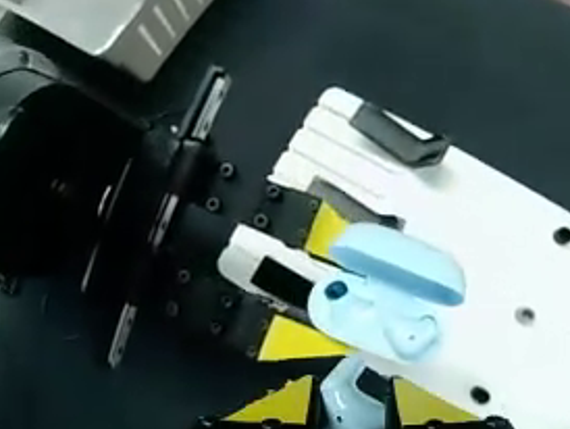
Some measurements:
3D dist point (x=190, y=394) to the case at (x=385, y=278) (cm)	22
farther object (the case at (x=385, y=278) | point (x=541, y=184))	point (x=541, y=184)
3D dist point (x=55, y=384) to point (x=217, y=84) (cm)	31
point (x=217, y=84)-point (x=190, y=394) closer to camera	point (x=217, y=84)
